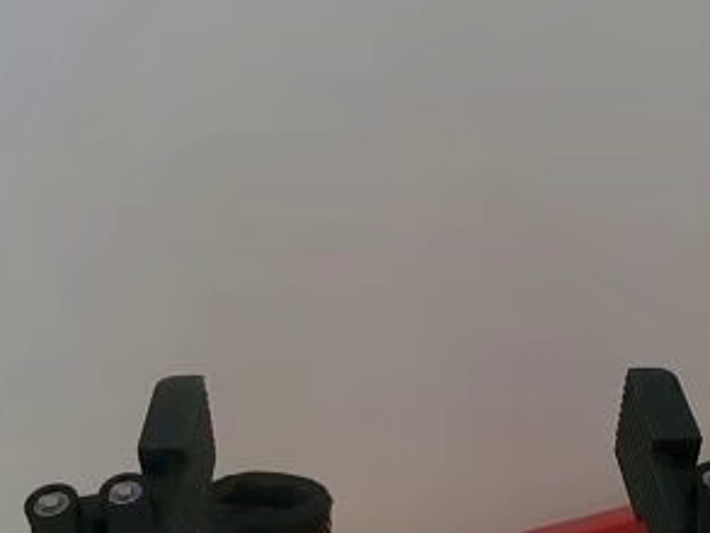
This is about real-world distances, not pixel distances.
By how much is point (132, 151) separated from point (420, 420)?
0.212m

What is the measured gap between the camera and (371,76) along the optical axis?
476mm

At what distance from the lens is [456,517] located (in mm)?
549

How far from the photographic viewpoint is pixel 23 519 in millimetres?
479

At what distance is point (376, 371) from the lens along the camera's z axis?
51.8 cm

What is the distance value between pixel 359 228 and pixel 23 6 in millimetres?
188

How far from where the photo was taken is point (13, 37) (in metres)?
0.436

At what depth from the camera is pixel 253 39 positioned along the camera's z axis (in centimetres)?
46.0

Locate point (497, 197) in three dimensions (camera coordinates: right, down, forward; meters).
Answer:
(0.076, -0.036, 0.506)

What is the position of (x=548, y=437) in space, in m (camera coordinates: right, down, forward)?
(0.113, 0.100, 0.550)

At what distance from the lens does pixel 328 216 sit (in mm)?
487

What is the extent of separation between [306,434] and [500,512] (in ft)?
0.426

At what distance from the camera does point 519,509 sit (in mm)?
556

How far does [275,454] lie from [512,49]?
0.808 ft

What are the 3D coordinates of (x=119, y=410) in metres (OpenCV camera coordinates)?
(-0.118, 0.073, 0.484)

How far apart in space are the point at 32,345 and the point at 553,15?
0.308 m

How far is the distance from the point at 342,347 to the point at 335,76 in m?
0.141

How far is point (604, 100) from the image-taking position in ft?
1.668
